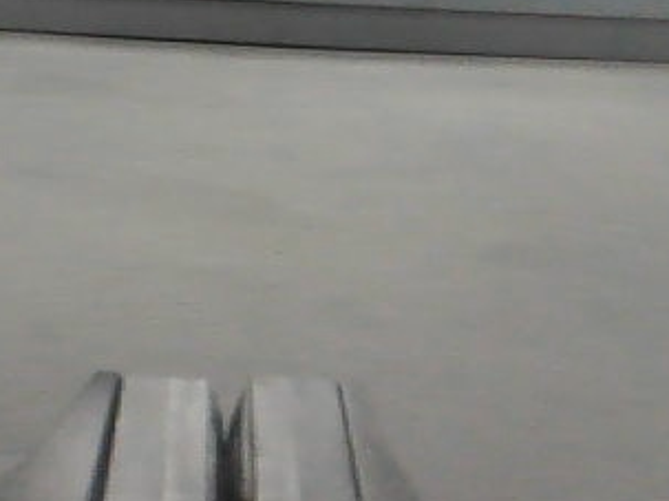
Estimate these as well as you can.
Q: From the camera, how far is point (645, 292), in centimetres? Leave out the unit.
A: 56.3
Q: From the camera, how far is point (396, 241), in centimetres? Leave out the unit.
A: 58.6
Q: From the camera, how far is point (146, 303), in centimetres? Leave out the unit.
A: 48.6
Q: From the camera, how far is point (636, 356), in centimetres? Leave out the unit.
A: 49.6
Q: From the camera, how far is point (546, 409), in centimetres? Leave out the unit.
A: 44.4
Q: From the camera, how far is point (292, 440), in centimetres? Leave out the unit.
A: 10.6
